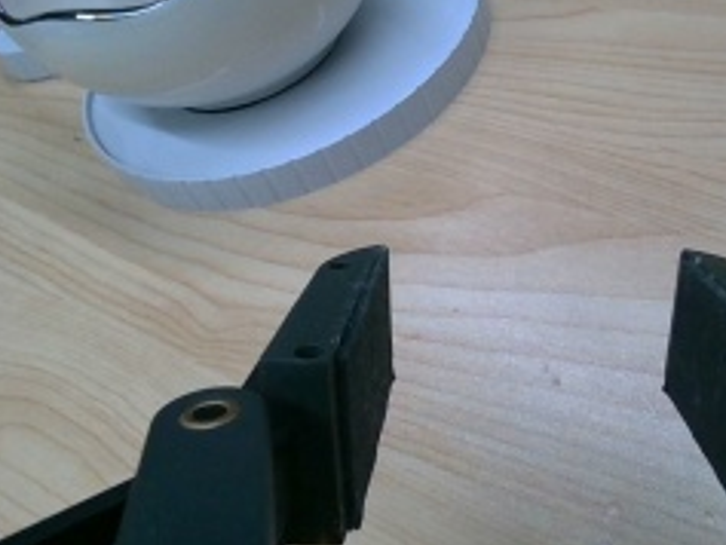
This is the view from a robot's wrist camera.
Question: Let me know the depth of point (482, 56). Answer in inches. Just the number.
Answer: 9.7

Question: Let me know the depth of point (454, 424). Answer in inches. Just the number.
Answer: 6.5

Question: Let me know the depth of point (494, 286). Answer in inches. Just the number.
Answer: 7.3

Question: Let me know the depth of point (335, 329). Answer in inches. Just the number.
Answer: 3.2

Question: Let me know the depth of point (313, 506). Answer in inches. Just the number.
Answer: 3.1

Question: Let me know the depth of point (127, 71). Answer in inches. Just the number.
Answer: 8.4

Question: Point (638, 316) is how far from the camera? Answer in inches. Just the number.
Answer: 6.4

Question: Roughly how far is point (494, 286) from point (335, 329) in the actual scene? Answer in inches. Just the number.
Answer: 4.4

